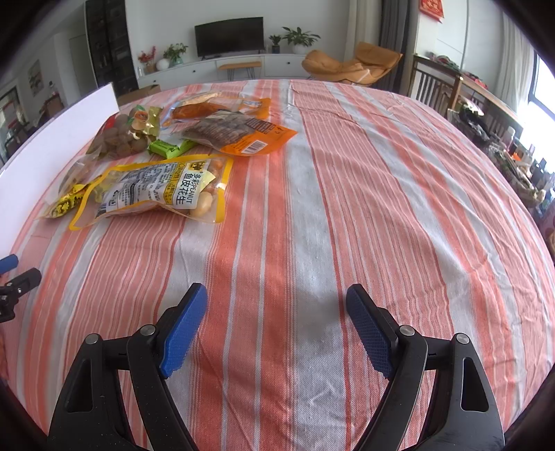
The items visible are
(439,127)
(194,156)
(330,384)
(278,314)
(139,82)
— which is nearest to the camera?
(330,384)

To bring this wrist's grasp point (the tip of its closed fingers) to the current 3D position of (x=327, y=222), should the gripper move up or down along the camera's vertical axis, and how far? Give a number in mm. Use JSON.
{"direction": "up", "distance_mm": 42}

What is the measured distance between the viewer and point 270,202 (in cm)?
16.2

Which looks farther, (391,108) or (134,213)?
(391,108)

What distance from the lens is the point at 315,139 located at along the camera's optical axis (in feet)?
0.737

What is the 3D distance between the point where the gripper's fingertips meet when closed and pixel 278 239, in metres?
0.032

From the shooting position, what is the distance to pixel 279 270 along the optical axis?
0.412 ft

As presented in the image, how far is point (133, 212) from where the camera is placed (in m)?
0.144

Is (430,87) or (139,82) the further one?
(139,82)

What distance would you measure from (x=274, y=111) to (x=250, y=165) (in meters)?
0.146

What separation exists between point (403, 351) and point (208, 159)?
0.194 meters

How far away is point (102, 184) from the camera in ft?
0.524

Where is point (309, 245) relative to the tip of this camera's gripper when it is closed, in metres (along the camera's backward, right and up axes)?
(-0.007, 0.021, 0.027)

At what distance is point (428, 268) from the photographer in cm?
12.0

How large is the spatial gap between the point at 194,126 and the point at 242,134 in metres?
0.059

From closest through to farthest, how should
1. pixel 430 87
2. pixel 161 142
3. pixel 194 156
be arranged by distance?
pixel 194 156
pixel 161 142
pixel 430 87

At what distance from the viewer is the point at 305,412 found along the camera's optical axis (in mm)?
75

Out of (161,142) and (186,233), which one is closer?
(186,233)

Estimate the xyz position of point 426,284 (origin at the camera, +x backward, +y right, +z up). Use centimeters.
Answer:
(-11.3, 10.2, -3.6)

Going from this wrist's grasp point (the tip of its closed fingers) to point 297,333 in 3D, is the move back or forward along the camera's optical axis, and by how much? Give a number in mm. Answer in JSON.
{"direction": "back", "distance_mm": 27}

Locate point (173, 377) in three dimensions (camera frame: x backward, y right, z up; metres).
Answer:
(-0.084, -0.054, -0.078)

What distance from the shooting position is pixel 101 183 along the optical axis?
161 millimetres

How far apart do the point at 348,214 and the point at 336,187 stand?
0.032 meters

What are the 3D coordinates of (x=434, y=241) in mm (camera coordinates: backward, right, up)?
(-132, 123, -8)

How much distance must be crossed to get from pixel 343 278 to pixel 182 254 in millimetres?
104

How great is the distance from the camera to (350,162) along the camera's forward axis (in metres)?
0.194

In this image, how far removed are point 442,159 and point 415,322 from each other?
244mm
